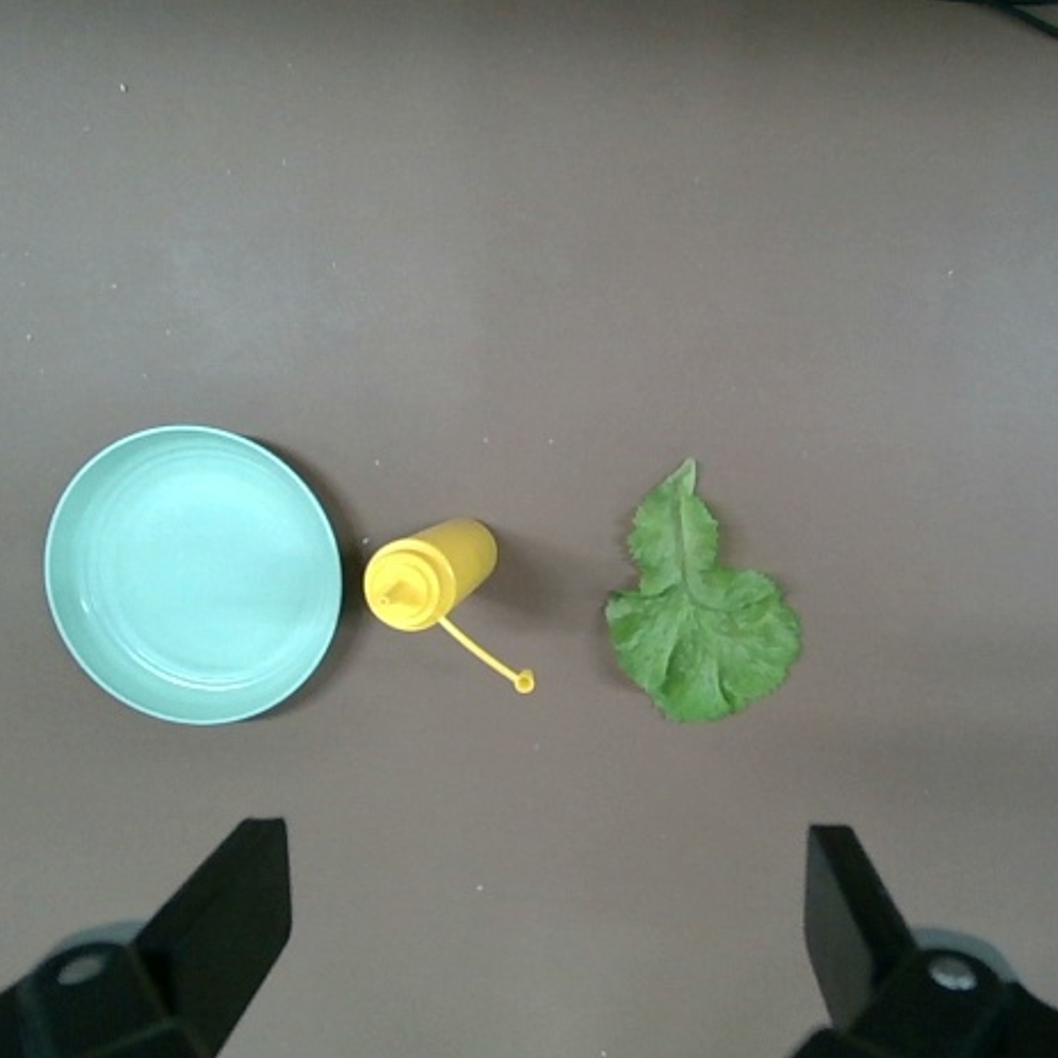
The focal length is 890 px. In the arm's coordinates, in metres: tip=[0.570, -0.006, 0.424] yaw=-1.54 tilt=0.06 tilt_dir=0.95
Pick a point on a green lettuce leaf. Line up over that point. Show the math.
Green lettuce leaf: at (701, 614)
Going straight down, the gripper lands at: (620, 560)
Offset right in the image ≈ 0.052 m
Offset up in the image ≈ -0.035 m
Image right, in the arm's axes = (cos(yaw), sin(yaw)) = (cos(-1.54), sin(-1.54)) = (0.031, -1.000)
Image up, in the arm's axes = (-sin(yaw), cos(yaw)) = (1.000, 0.031)
Move = offset right × image right + offset up × image up = 0.052 × (0.031, -1.000) + (-0.035) × (1.000, 0.031) = (-0.033, -0.053) m
Target = tip + move = (0.570, -0.006) + (-0.033, -0.053) = (0.537, -0.059) m
Distance to move = √((-0.033)² + (-0.053)²) = 0.062 m
Lined up before moving (within 0.02 m)? 0.062 ≥ 0.02, so no
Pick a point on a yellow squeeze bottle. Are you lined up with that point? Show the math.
Yellow squeeze bottle: at (432, 575)
Going straight down, the gripper lands at: (620, 560)
Offset right in the image ≈ -0.091 m
Offset up in the image ≈ 0.013 m
Image right, in the arm's axes = (cos(yaw), sin(yaw)) = (cos(-1.54), sin(-1.54)) = (0.031, -1.000)
Image up, in the arm's axes = (-sin(yaw), cos(yaw)) = (1.000, 0.031)
Move = offset right × image right + offset up × image up = -0.091 × (0.031, -1.000) + 0.013 × (1.000, 0.031) = (0.010, 0.091) m
Target = tip + move = (0.570, -0.006) + (0.010, 0.091) = (0.580, 0.085) m
Distance to move = √(0.010² + 0.091²) = 0.092 m
Lined up (within 0.02 m)? 0.092 ≥ 0.02, so no
